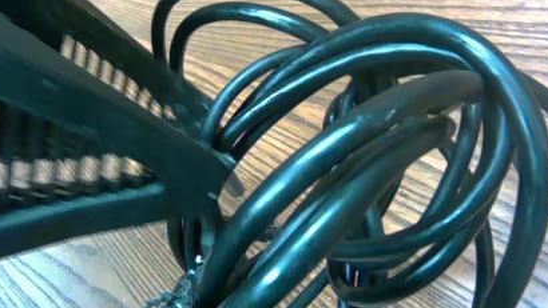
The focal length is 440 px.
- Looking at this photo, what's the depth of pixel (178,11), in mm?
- about 414 mm
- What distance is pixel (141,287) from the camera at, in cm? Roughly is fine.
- about 26 cm
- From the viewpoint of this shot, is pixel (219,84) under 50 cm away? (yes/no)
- yes
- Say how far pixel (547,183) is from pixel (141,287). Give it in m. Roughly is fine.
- about 0.23 m
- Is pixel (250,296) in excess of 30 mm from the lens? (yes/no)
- yes
